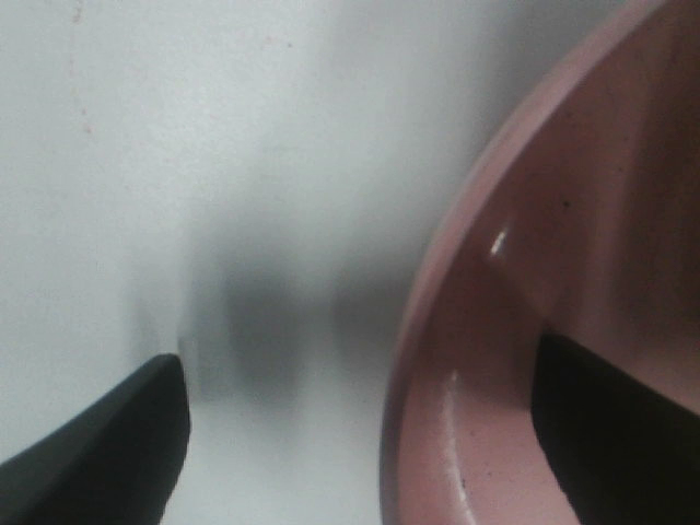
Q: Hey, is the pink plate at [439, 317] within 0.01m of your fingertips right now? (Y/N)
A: N
